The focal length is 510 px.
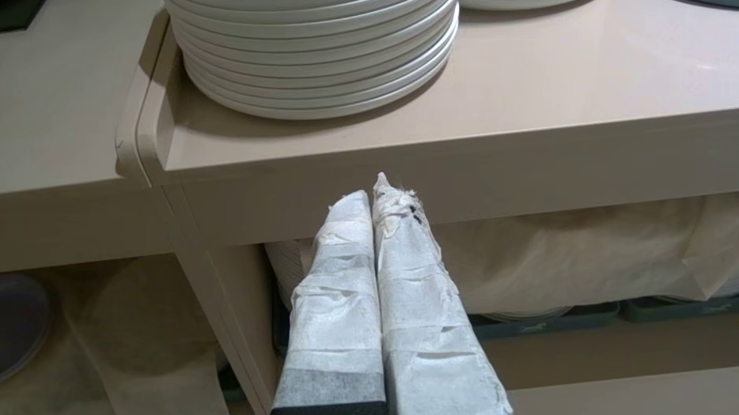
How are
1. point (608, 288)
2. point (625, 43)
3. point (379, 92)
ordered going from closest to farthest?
point (379, 92)
point (625, 43)
point (608, 288)

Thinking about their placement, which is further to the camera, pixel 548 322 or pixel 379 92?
pixel 548 322

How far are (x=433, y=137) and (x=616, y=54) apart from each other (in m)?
0.186

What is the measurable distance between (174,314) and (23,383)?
0.230m

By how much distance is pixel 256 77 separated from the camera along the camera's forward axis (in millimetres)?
356

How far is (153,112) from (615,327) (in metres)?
0.726

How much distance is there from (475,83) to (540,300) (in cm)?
40.8

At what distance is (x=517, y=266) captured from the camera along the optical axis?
2.119 ft

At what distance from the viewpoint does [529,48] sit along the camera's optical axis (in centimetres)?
44.7

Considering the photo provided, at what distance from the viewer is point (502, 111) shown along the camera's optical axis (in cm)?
38.9

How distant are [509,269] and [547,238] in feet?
0.195

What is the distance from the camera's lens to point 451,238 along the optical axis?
63.1 cm

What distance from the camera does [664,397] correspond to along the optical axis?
0.806 meters

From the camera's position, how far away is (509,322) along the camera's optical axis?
755 mm

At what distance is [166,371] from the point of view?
67.8 centimetres

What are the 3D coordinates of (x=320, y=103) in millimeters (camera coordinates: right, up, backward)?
(-35, 75, -368)

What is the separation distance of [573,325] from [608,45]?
18.40 inches

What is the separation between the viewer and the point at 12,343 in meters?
0.705

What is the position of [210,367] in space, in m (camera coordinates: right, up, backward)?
(-0.221, -0.224, -0.683)

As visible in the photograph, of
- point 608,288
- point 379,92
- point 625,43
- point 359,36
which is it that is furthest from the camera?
point 608,288

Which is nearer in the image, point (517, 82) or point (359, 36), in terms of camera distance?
point (359, 36)

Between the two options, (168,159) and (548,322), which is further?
(548,322)

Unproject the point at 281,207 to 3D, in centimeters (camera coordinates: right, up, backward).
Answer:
(-7.1, 0.0, -40.2)
